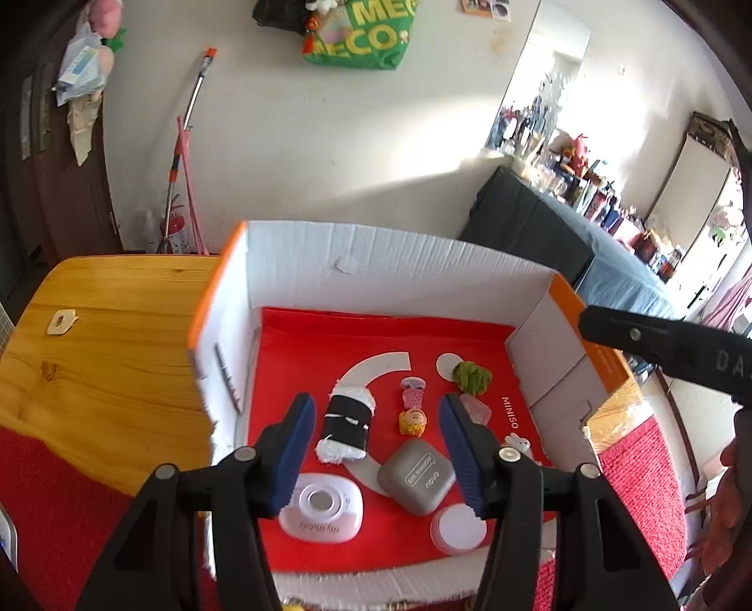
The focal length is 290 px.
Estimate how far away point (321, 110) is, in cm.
82.0
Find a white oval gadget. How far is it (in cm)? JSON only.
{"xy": [322, 513], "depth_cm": 13.9}
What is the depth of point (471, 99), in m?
0.82
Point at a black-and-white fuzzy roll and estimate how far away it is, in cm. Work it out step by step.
Position in the image: (347, 426)
Endpoints: (323, 421), (369, 429)
Size in the image = √((369 - 323)² + (429 - 421)²) = 47 px
True size ≈ 3.2 cm
Distance = focal length · true size / size in the image = 290 · 3.2 / 47 = 19.7 cm
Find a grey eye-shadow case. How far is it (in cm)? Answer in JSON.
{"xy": [417, 475], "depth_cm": 17.6}
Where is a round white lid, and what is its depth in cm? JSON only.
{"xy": [458, 527], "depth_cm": 15.8}
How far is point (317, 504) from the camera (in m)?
0.14
